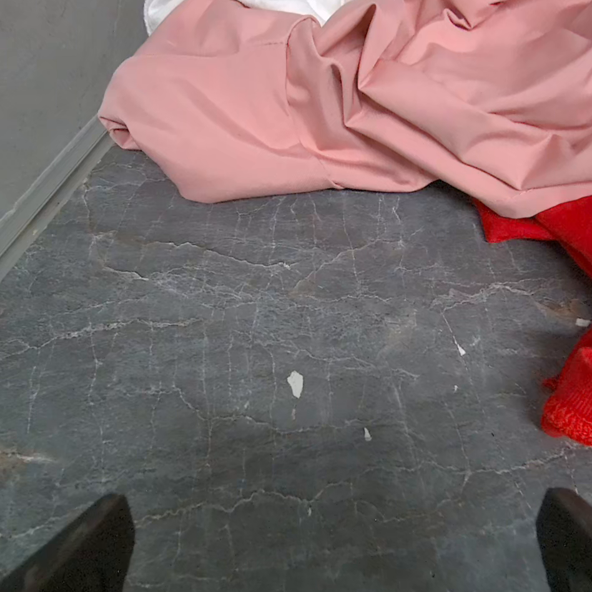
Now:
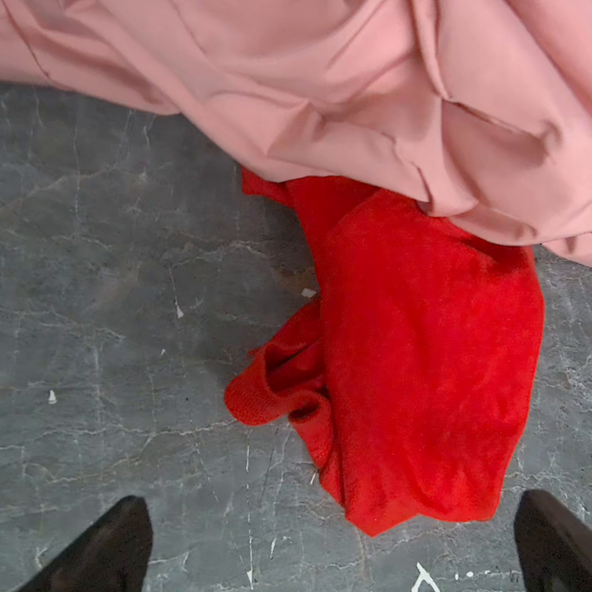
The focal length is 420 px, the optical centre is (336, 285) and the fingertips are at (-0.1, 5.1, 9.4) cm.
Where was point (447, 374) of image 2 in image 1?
out of view
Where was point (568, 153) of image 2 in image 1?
out of view
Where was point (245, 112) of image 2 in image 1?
[499, 154]
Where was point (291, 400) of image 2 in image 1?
out of view
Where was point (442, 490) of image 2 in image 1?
out of view
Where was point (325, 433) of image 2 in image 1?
out of view
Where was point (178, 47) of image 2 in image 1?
[447, 107]
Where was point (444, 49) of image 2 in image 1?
out of view
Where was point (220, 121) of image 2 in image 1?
[476, 170]
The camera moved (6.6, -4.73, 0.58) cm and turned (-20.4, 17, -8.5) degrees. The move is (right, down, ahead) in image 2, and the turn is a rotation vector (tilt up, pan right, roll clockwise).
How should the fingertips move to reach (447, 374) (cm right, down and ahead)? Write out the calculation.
Match in image 1: out of view, so can't triangulate
Depth ≈ 16.5 cm
Right of the camera ≈ 4.4 cm
Down from the camera ≈ 3.3 cm
From the fingertips = (right, down, depth) - fingertips = (4.4, 3.3, 16.5) - (-0.1, 5.1, 9.4) = (4.5, -1.8, 7.1) cm
If I closed now, would that point be between the fingertips? no
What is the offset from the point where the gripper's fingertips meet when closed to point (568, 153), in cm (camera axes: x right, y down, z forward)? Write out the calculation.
Match in image 1: out of view, so can't triangulate
Depth ≈ 13.5 cm
Right of the camera ≈ 7.5 cm
Down from the camera ≈ -3.9 cm
From the fingertips = (right, down, depth) - fingertips = (7.5, -3.9, 13.5) - (-0.1, 5.1, 9.4) = (7.6, -9.0, 4.1) cm
If I closed now, would that point be between the fingertips? no
